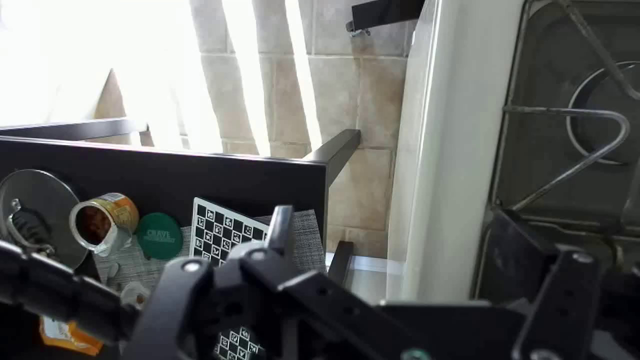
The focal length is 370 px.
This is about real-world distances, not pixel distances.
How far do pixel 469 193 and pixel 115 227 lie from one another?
0.531 meters

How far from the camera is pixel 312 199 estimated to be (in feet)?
1.876

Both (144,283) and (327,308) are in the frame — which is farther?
(144,283)

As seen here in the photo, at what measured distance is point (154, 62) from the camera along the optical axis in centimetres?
158.3

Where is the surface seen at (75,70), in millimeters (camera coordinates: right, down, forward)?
(-1046, -471, 1555)

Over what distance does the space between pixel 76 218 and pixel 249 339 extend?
0.338 m

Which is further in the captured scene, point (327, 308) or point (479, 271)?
point (479, 271)

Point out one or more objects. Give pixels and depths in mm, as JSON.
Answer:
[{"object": "black side table", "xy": [239, 175], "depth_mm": 587}]

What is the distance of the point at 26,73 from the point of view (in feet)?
4.681

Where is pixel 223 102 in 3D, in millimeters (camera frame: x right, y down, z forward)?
(-423, -337, 1568)

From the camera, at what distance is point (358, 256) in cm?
161.8

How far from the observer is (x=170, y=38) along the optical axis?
1.543 metres

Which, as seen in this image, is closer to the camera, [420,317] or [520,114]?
[420,317]

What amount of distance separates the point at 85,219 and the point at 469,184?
0.591 meters

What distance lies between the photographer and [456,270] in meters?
0.399

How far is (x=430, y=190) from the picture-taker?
1.245 ft

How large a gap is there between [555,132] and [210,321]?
376 mm

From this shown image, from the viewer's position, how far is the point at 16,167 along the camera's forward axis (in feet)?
2.179
